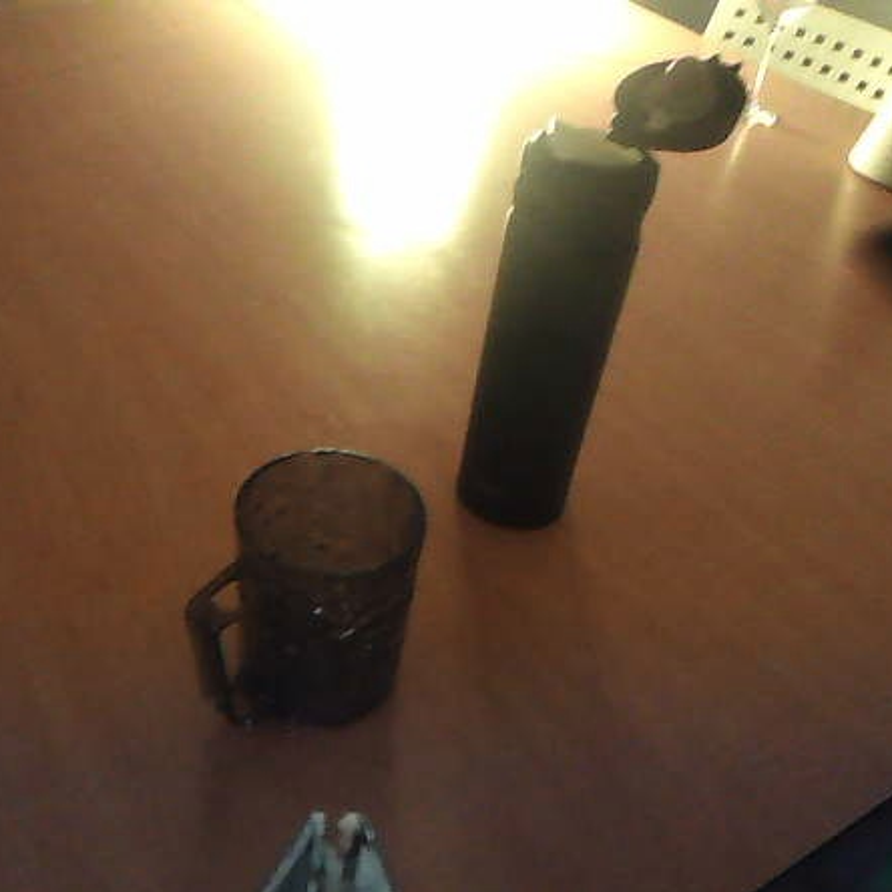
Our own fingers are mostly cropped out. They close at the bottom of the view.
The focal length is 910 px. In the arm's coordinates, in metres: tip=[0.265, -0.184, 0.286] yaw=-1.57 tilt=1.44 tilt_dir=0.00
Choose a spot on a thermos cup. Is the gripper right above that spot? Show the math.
Thermos cup: pixel (549, 332)
Going straight down, the gripper lands: below the picture
Offset right in the picture ≈ 0.071 m
Offset up in the picture ≈ 0.353 m
Picture right, in the arm's axes = (cos(yaw), sin(yaw)) = (cos(-1.57), sin(-1.57)) = (0.001, -1.000)
Picture up, in the arm's axes = (-sin(yaw), cos(yaw)) = (1.000, 0.001)
Move = offset right × picture right + offset up × picture up = 0.071 × (0.001, -1.000) + 0.353 × (1.000, 0.001) = (0.353, -0.071) m
Goal = tip + move = (0.265, -0.184) + (0.353, -0.071) = (0.618, -0.255) m
Length of the move = √(0.353² + (-0.071)²) = 0.360 m
Lined up (within 0.02 m)? 0.360 ≥ 0.02, so no
